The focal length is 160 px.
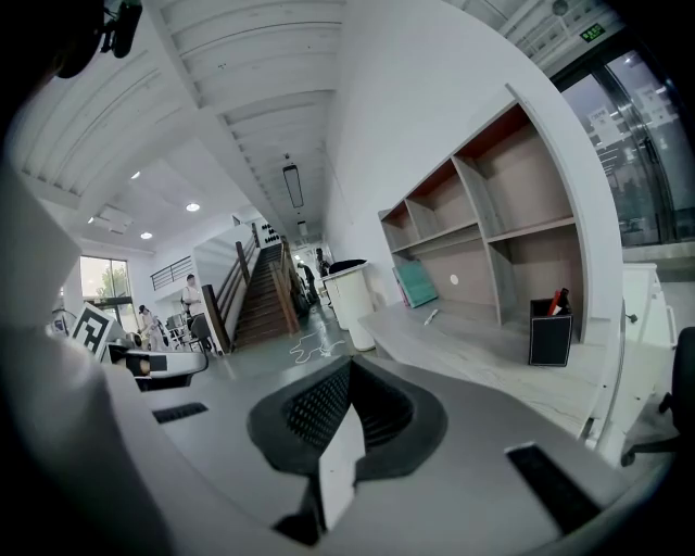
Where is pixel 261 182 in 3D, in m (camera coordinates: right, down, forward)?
(-1.539, -1.558, 2.305)

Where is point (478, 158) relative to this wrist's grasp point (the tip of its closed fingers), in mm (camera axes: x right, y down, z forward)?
(420, -446, 286)

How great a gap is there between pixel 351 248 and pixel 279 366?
1.820 m

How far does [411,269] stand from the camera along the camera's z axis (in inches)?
36.16

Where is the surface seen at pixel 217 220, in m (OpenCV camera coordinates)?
(-3.747, -1.530, 3.638)

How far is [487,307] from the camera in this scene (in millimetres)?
543

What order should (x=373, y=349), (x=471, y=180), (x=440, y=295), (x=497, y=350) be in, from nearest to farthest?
(x=497, y=350), (x=471, y=180), (x=440, y=295), (x=373, y=349)

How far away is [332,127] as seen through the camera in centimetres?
146.0

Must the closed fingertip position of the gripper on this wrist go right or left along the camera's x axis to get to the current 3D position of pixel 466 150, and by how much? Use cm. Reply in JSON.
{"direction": "right", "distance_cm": 33.6}

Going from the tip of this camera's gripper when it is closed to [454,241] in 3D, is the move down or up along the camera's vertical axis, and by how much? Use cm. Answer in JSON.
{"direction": "up", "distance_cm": 20.4}

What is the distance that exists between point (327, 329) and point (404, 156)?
7.389 ft

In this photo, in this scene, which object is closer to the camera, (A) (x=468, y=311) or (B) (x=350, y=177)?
(A) (x=468, y=311)

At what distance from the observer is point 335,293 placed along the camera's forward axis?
204.2 cm

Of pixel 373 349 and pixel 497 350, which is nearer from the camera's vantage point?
pixel 497 350

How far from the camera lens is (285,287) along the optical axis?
2.677 m

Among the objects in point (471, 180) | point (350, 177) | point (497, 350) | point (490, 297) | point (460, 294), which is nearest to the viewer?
point (497, 350)

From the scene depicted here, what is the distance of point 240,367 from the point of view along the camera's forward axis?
5.735 ft

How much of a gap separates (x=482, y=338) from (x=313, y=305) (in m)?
4.492

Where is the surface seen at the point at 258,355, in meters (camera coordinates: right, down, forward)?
(-1.355, 1.137, 2.027)

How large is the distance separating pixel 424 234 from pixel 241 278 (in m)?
4.660

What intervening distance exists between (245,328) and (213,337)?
2.241ft

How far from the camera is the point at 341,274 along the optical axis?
1319 mm

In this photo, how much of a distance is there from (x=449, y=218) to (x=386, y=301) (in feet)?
3.997

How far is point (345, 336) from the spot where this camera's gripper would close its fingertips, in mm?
1941

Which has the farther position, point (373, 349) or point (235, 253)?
point (235, 253)

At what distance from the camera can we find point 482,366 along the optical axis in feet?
0.972

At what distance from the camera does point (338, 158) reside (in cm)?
166.7
